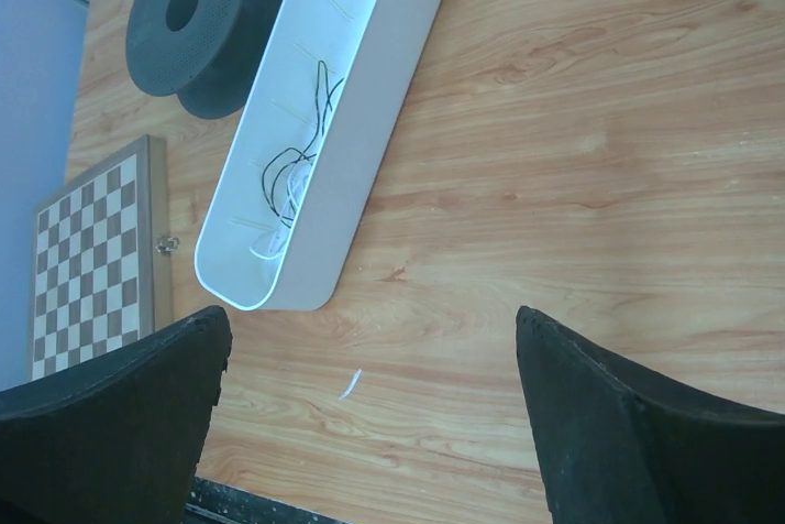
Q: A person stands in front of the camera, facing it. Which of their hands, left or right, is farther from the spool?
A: left
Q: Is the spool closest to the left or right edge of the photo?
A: left
